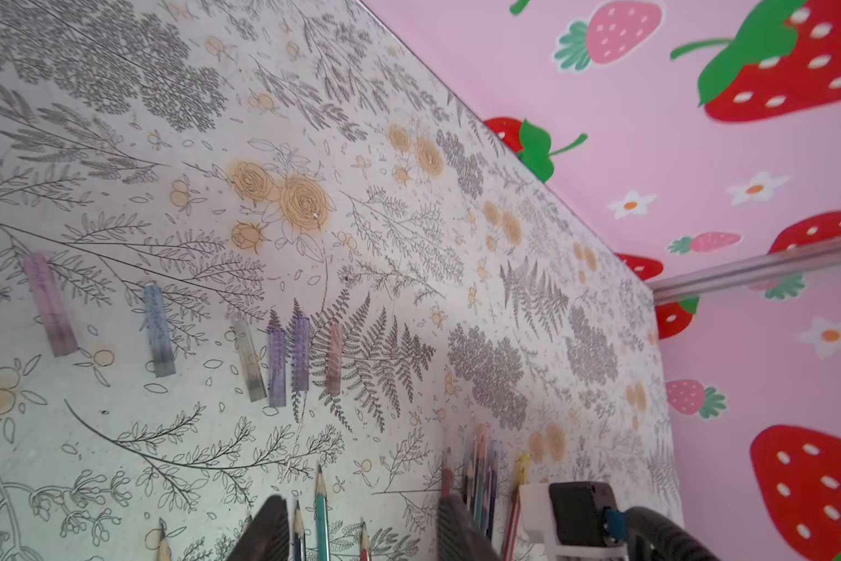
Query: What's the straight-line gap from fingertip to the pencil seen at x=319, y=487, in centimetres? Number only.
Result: 15.5
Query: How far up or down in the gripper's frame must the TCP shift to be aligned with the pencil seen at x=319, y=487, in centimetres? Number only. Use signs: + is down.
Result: 11.8
